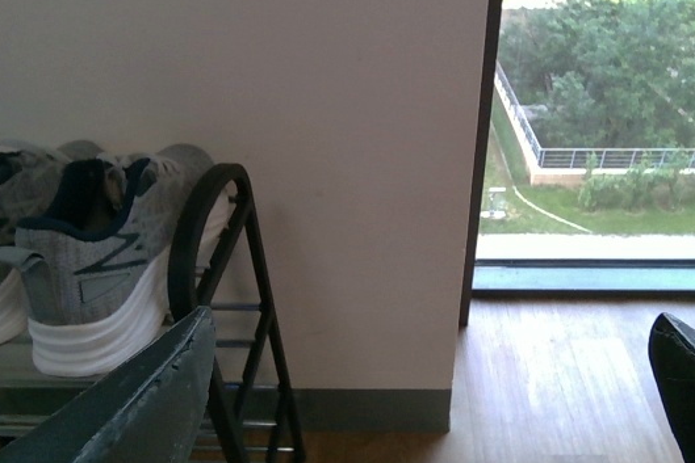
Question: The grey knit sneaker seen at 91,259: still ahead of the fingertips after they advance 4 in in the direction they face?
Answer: yes

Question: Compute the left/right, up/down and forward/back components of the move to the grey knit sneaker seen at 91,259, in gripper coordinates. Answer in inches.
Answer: left by 8.1 in; down by 5.1 in; forward by 8.0 in

